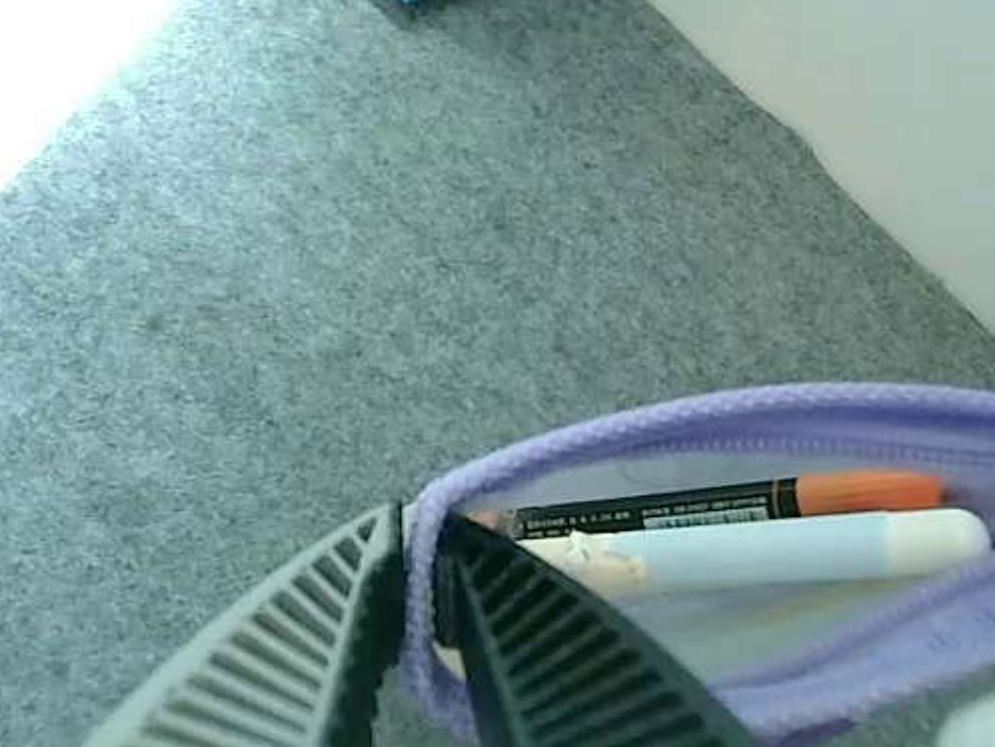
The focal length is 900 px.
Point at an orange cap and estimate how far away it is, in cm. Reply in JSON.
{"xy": [844, 492], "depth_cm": 15.9}
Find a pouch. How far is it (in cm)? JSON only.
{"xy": [896, 636], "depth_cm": 15.0}
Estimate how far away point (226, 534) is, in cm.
29.5
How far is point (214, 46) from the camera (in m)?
0.378
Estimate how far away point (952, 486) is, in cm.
15.8
